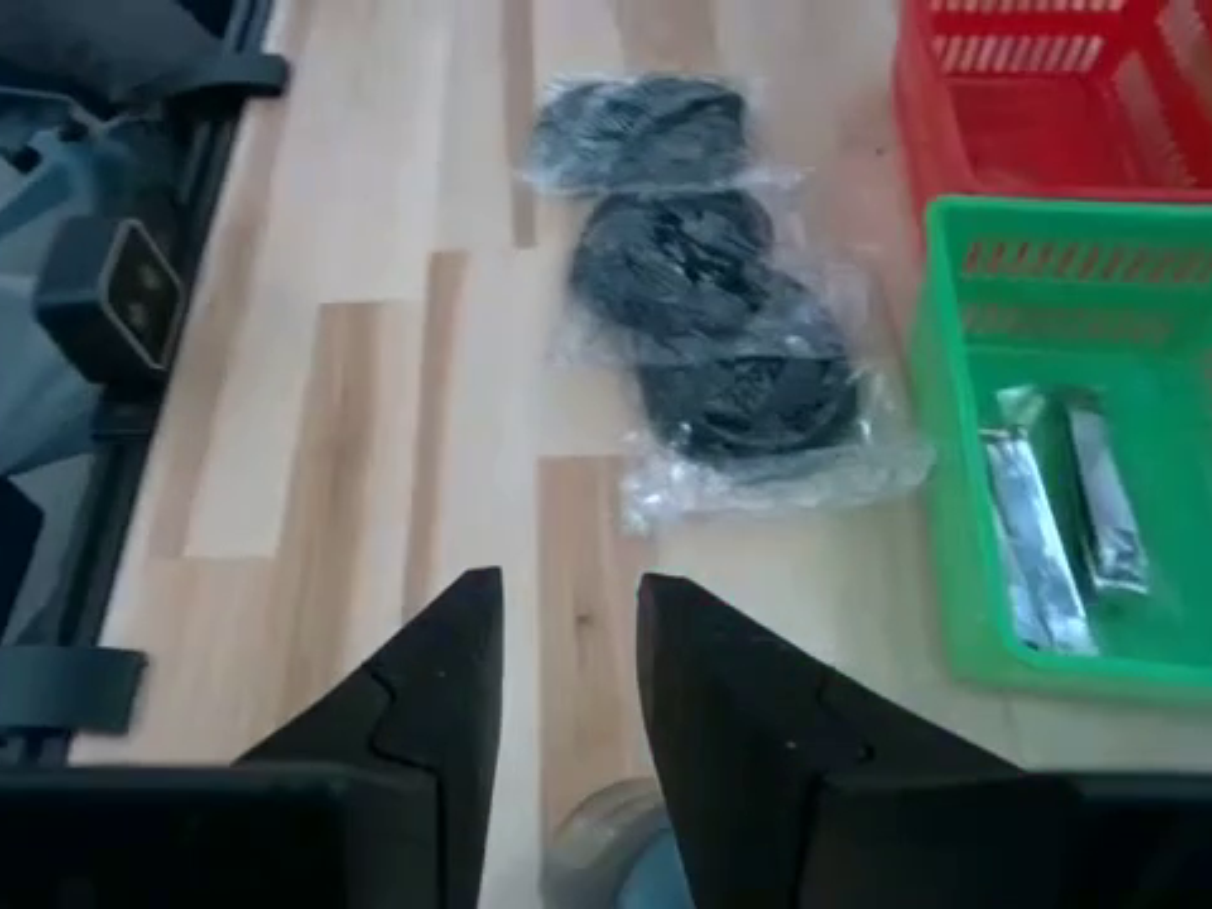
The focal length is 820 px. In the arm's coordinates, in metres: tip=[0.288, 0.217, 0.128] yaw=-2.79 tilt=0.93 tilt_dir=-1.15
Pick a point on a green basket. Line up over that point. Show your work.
Green basket: pixel (1129, 301)
Spot straight below the gripper: (579, 797)
Gap right in the picture ≈ 0.191 m
Gap up in the picture ≈ 0.147 m
Picture right, in the arm's axes = (cos(yaw), sin(yaw)) = (cos(-2.79), sin(-2.79)) = (-0.939, -0.344)
Picture up, in the arm's axes = (-sin(yaw), cos(yaw)) = (0.344, -0.939)
Move = gap right × picture right + gap up × picture up = 0.191 × (-0.939, -0.344) + 0.147 × (0.344, -0.939) = (-0.129, -0.204) m
Target = tip + move = (0.288, 0.217) + (-0.129, -0.204) = (0.159, 0.013) m
Length of the move = √((-0.129)² + (-0.204)²) = 0.241 m
Lined up before moving (within 0.02 m)? 0.241 ≥ 0.02, so no
